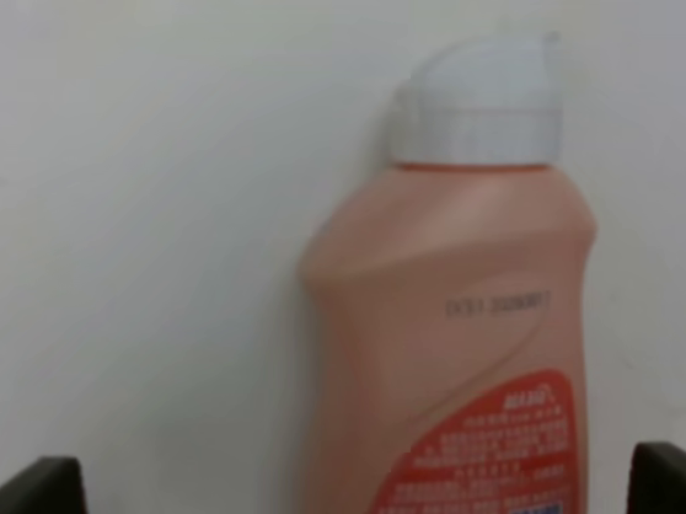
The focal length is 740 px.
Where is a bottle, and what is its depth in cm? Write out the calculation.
Pixel: (448, 466)
Edges: (320, 311), (580, 313)
Size in the image = sqrt((580 - 320)^2 + (313 - 311)^2) = 260 px
True size: about 4.7 cm
Depth = focal length * true size / size in the image = 740 * 4.7 / 260 = 13.4 cm
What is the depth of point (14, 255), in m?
0.139
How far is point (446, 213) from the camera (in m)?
0.120
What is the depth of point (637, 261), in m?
0.162
